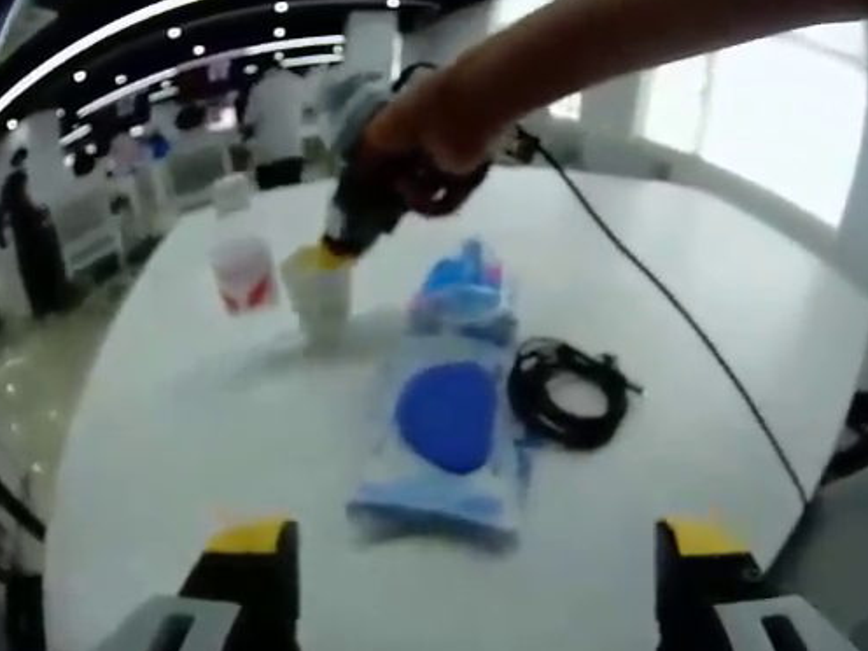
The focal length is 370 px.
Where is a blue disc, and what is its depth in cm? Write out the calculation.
Location: (447, 403)
Opposite edges: (396, 418), (494, 418)
Size in the image = 494 - 396 = 98 px
Real size ≈ 7.4 cm
Depth = focal length · real size / size in the image = 370 · 7.4 / 98 = 27.9 cm
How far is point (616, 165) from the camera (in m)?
1.423
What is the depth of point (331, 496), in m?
0.229
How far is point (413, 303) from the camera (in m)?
0.390
